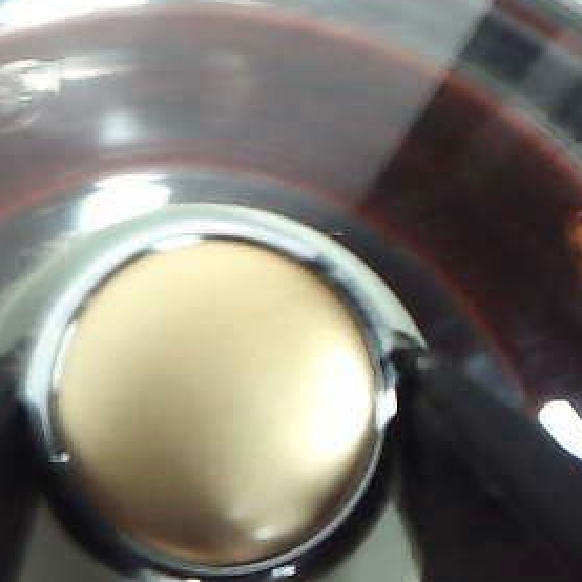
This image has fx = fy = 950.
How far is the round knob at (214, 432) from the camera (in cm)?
9.8
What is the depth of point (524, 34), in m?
0.20
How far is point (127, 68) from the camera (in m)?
0.20
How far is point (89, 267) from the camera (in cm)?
11.0
